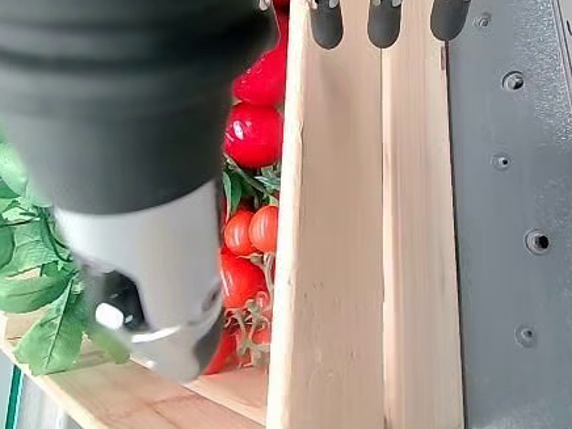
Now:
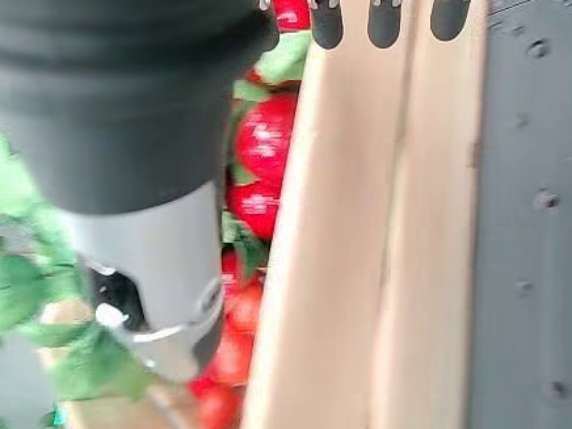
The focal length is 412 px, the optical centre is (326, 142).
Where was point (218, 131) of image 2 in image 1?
on the gripper
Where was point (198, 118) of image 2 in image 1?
on the gripper
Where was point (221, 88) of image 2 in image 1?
on the gripper
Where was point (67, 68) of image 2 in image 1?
on the gripper
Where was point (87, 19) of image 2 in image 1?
on the gripper
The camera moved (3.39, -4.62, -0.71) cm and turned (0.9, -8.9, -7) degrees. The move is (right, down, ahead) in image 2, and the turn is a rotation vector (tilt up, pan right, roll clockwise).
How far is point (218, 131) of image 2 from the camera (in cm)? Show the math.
In image 1: it moves with the camera, so can't triangulate
Depth ≈ 6.3 cm
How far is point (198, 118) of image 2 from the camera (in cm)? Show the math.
In image 1: it moves with the camera, so can't triangulate
Depth ≈ 5.8 cm
